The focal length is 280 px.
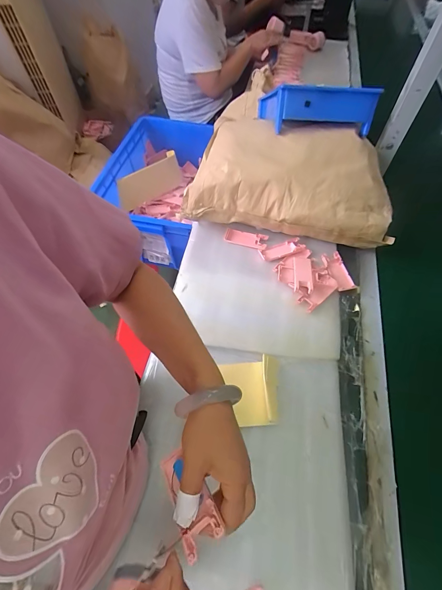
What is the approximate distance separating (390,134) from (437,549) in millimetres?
1113

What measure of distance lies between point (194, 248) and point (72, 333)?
0.487 meters

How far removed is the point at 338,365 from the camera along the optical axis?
53.3 cm

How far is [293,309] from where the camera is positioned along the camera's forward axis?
0.589 metres

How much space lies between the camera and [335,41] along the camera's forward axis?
120.9cm

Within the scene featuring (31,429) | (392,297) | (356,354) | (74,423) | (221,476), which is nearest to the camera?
(31,429)

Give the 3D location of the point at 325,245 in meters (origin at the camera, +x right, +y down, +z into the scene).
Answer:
(0.258, -0.121, 0.695)

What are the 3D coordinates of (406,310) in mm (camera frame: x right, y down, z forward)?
(509, 42, 773)

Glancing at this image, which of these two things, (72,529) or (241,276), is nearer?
(72,529)

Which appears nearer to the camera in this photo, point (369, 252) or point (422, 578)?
point (369, 252)

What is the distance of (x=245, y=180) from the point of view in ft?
1.962

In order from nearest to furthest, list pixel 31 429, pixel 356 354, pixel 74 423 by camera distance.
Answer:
pixel 31 429 < pixel 74 423 < pixel 356 354

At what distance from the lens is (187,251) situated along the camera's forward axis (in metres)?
0.688

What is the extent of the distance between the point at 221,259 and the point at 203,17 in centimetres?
81.7

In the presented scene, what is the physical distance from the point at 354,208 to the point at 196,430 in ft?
1.807

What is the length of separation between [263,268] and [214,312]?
0.155 metres

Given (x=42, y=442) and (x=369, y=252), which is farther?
(x=369, y=252)

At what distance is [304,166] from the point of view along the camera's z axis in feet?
1.901

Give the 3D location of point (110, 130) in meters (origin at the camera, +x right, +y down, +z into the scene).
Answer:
(-0.772, -1.147, 1.972)

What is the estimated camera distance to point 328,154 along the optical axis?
0.592 metres

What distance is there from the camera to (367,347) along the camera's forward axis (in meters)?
0.563

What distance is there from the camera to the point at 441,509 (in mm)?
815
